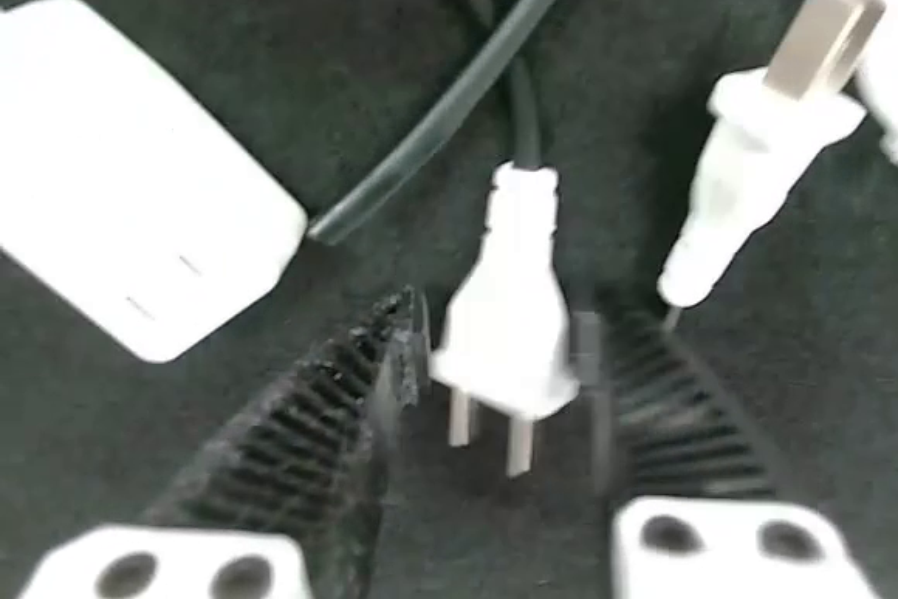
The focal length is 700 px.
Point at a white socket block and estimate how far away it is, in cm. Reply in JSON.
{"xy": [141, 174], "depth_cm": 9.6}
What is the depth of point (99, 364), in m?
0.132
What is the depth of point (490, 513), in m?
0.151
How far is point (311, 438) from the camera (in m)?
0.093
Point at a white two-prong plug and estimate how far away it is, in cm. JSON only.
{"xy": [503, 344], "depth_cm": 11.9}
